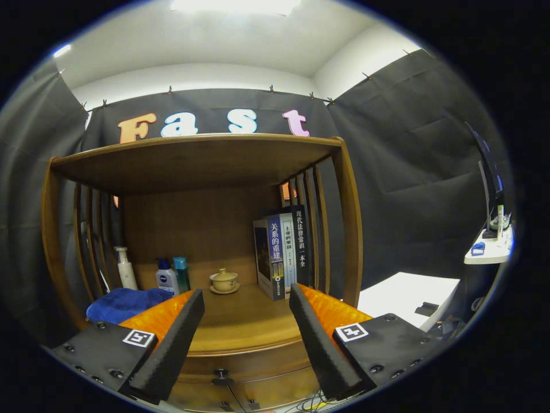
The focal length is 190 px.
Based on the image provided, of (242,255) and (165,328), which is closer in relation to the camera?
(165,328)

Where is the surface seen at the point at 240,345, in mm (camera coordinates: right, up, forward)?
(-44, -259, 221)

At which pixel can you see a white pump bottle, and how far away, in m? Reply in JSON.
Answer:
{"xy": [125, 268], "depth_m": 0.348}

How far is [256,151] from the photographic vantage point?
296 millimetres

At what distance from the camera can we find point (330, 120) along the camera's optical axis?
1.28 m

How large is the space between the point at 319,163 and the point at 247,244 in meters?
0.34

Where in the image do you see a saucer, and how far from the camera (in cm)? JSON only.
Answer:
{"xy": [224, 291], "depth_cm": 44.2}

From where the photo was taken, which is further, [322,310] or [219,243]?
[219,243]

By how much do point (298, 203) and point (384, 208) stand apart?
80.1cm

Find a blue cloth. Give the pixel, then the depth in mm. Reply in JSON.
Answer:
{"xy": [125, 304], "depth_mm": 229}

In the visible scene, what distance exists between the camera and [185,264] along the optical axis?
16.53 inches

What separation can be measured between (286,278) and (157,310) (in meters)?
0.36

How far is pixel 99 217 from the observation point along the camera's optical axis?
0.981 ft

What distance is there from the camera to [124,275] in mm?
341

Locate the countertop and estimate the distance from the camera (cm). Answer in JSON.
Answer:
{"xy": [239, 321], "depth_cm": 30.5}

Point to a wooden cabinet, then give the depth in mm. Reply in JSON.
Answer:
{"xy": [347, 229], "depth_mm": 307}

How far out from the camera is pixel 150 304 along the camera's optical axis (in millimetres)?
251

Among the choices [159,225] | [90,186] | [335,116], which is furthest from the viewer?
[335,116]

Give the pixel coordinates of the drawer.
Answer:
(267, 373)

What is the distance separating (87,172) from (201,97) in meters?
1.09

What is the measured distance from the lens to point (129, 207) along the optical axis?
447 millimetres

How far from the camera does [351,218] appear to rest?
29.8 cm

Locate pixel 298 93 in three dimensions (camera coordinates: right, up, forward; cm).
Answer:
(25.1, 112.4, 134.3)
